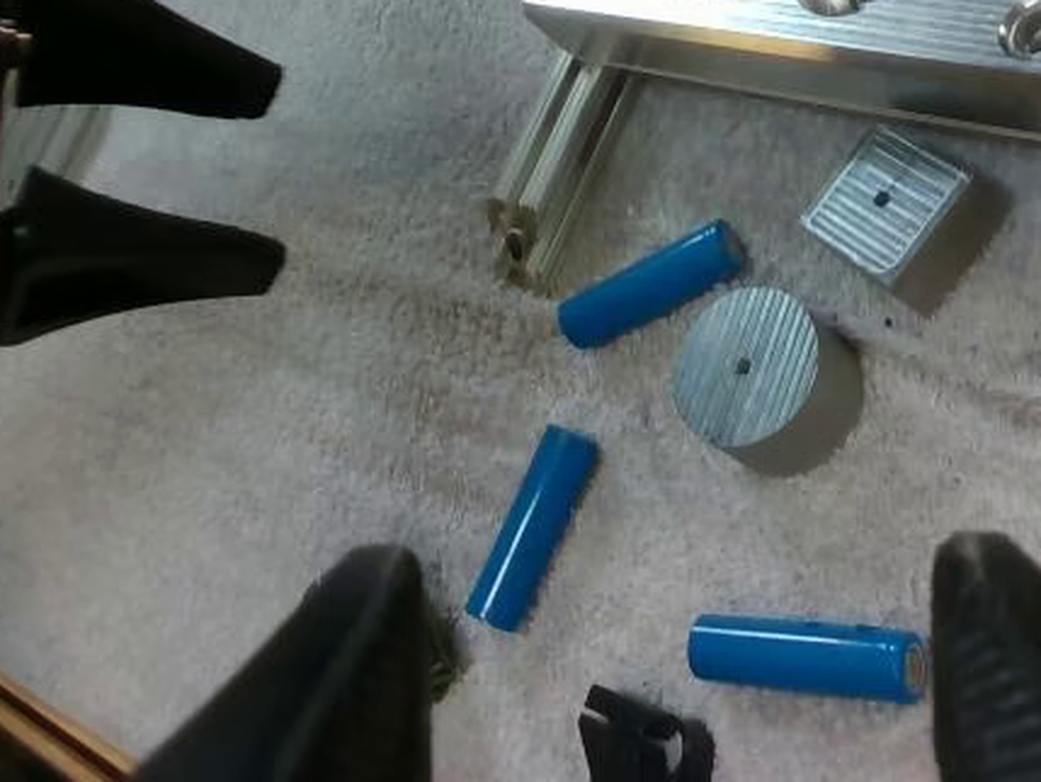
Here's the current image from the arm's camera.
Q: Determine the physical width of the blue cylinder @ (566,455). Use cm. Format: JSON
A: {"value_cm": 1.8}
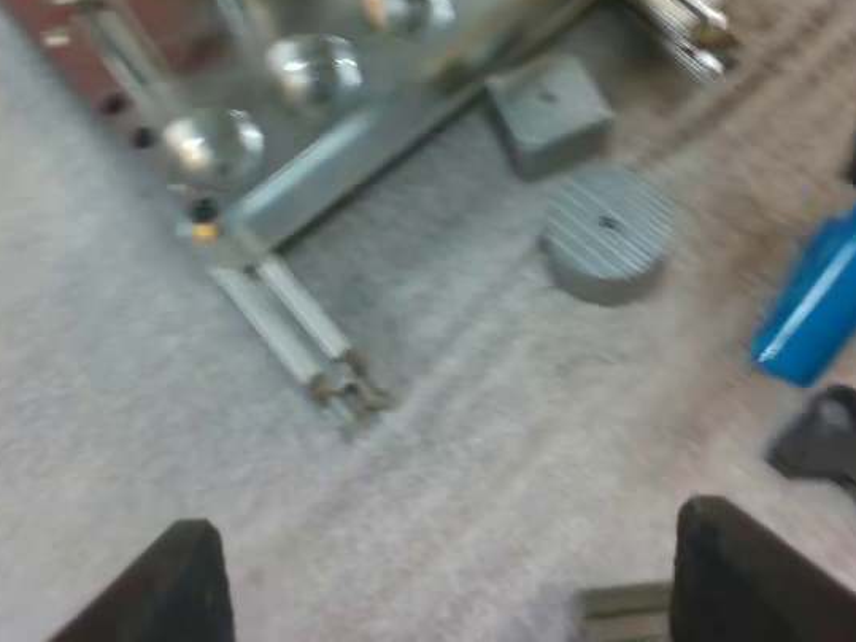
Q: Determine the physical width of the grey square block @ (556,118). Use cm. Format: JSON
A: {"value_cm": 4.4}
